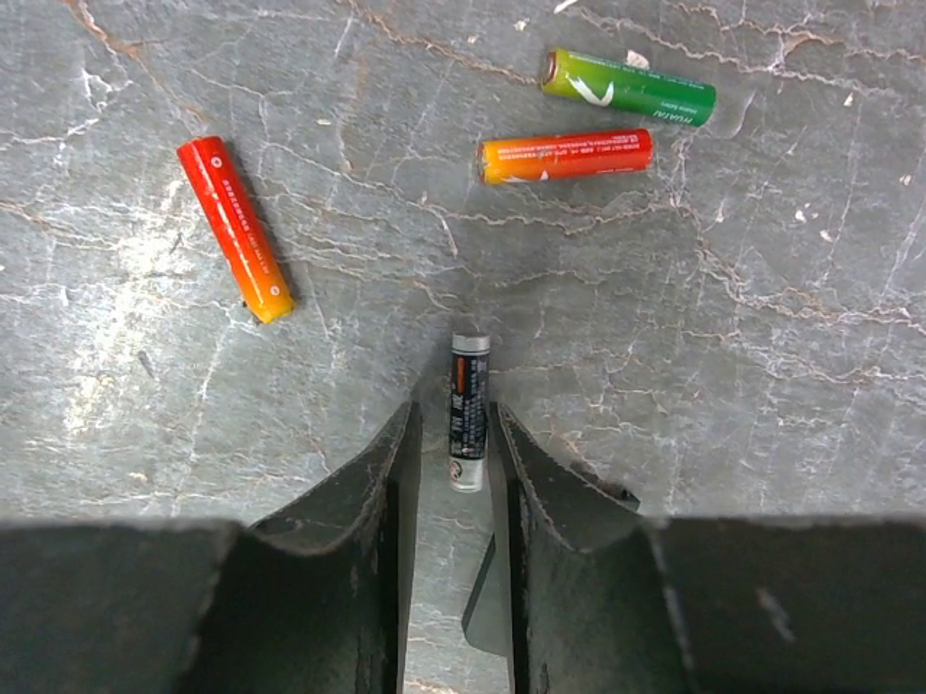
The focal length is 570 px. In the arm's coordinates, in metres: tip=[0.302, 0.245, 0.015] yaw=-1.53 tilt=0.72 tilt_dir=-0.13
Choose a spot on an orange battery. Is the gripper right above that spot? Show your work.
Orange battery: pixel (207, 162)
Where the gripper would land: (452, 417)
Gap right in the picture: about -0.054 m
Gap up in the picture: about 0.063 m
Picture right, in the arm's axes = (cos(yaw), sin(yaw)) = (cos(-1.53), sin(-1.53)) = (0.041, -0.999)
Picture up, in the arm's axes = (-sin(yaw), cos(yaw)) = (0.999, 0.041)
Move = gap right * picture right + gap up * picture up = -0.054 * (0.041, -0.999) + 0.063 * (0.999, 0.041) = (0.061, 0.057) m
Goal = tip + move = (0.302, 0.245) + (0.061, 0.057) = (0.363, 0.302) m
Distance to move = sqrt(0.061^2 + 0.057^2) = 0.083 m
Lined up (within 0.02 m)? 0.083 >= 0.02, so no
